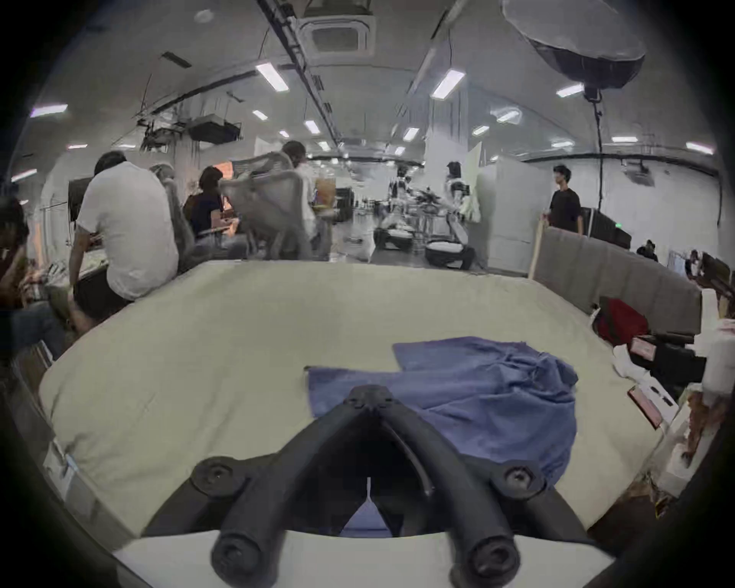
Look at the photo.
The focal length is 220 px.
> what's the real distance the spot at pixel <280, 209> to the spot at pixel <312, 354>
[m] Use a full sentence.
As the crow flies, the spot at pixel <280, 209> to the spot at pixel <312, 354> is 0.83 meters.
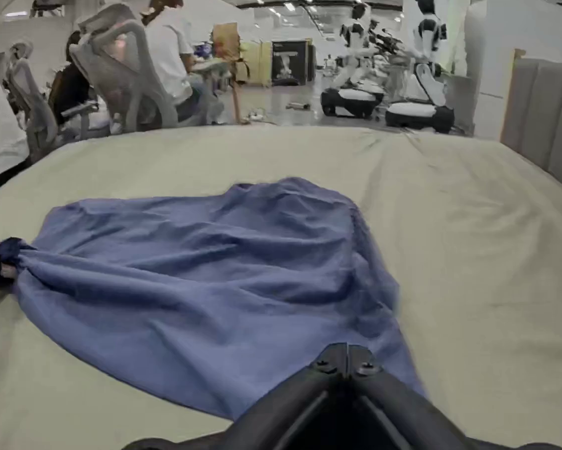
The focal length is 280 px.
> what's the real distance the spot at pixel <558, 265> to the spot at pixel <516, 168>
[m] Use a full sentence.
As the crow flies, the spot at pixel <558, 265> to the spot at pixel <516, 168> is 0.44 meters.
